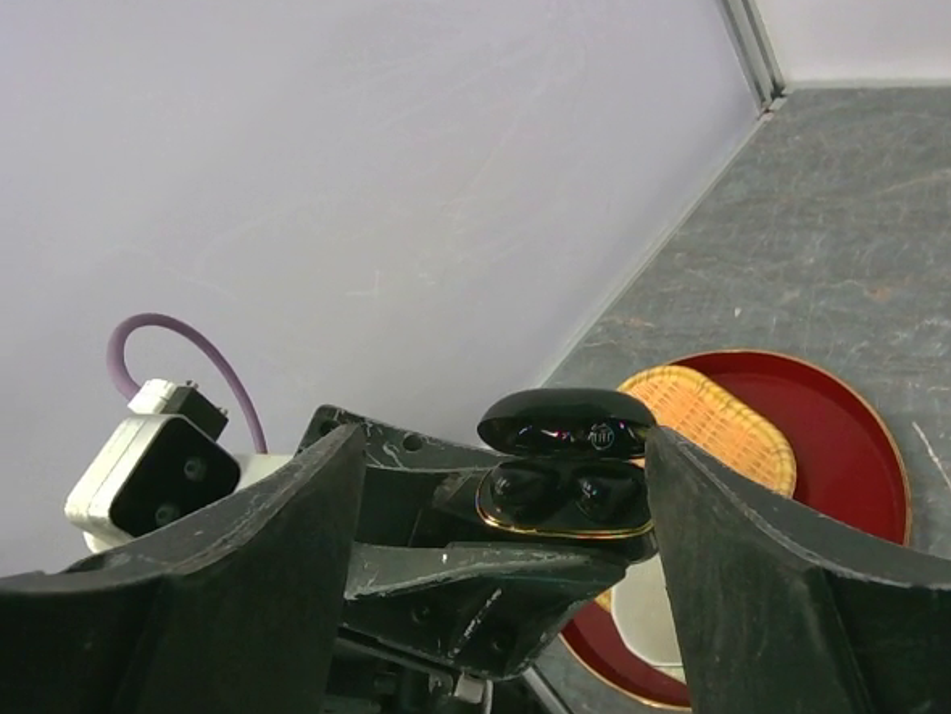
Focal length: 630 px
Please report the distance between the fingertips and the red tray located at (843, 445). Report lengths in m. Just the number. 0.425
